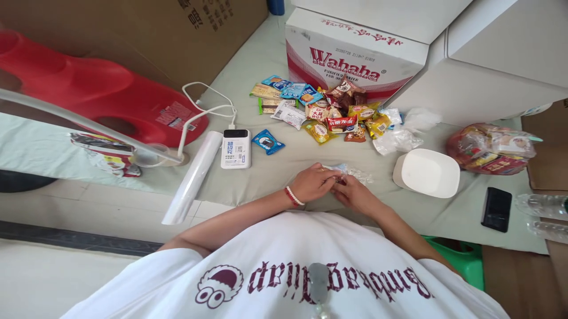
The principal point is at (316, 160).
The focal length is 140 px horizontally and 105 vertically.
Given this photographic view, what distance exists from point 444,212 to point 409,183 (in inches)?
7.24

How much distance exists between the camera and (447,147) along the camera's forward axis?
1.554ft

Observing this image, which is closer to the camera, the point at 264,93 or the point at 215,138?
the point at 215,138

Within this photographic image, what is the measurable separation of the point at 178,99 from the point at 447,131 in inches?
32.31

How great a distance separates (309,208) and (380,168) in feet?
0.892

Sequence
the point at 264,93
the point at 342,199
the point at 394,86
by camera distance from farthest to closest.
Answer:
1. the point at 264,93
2. the point at 394,86
3. the point at 342,199

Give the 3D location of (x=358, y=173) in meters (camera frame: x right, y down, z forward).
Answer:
(0.123, 0.052, 0.414)

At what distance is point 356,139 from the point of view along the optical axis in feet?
1.482

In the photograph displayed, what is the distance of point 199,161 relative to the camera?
1.183ft

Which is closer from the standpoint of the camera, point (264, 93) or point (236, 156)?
point (236, 156)

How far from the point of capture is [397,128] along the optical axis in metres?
0.484

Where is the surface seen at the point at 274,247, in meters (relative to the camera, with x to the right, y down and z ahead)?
(-0.054, 0.148, 0.177)

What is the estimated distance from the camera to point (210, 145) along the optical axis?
373mm

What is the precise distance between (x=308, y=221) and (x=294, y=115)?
360 mm

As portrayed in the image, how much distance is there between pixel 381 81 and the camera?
1.267 ft

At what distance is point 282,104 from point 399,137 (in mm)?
398

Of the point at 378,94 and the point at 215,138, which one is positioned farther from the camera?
the point at 378,94

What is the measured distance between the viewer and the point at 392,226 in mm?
300

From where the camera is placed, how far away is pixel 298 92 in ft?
1.465

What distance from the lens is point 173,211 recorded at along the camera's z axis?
0.332 m

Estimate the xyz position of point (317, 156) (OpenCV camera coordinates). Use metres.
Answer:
(0.002, -0.013, 0.434)

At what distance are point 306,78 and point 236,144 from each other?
34.4 cm

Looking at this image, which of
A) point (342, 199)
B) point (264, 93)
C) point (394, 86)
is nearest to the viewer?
point (342, 199)
